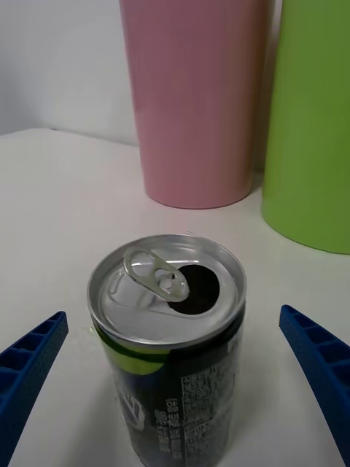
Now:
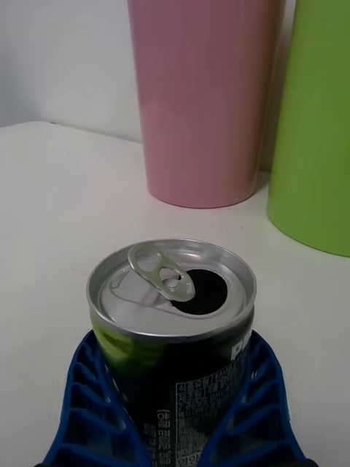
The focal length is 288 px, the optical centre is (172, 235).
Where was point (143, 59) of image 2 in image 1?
[137, 66]
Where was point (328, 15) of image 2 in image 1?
[311, 22]
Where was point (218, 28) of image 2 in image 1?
[208, 35]
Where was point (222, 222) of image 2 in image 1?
[218, 222]
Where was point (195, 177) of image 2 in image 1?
[191, 179]
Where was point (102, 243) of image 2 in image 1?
[101, 244]
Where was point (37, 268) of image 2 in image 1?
[38, 270]
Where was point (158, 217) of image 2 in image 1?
[155, 219]
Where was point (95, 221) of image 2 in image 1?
[94, 223]
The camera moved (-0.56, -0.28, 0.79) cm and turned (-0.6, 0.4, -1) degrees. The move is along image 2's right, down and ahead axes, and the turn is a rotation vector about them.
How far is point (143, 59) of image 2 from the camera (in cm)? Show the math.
In image 1: (137, 66)
Lens distortion: small
With the camera's turn undone = (137, 66) rotated by (0.6, -0.4, 1) degrees = (138, 61)
Parallax in x = 138 − 143 = -5 px, too small to triangulate
Depth by eye ≈ 27.0 cm
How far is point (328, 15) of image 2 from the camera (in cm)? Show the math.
In image 1: (311, 22)
Lens distortion: too large to triangulate
Depth by eye ≈ 18.6 cm
